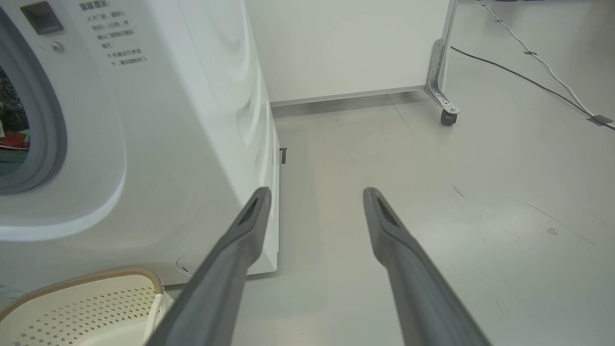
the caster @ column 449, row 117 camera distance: 73.3 centimeters.
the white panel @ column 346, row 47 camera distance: 71.6 centimeters.
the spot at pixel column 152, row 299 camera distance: 37.8 centimeters.
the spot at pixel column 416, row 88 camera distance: 82.7 centimeters.
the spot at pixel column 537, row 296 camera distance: 37.4 centimeters.
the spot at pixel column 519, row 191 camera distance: 53.4 centimeters.
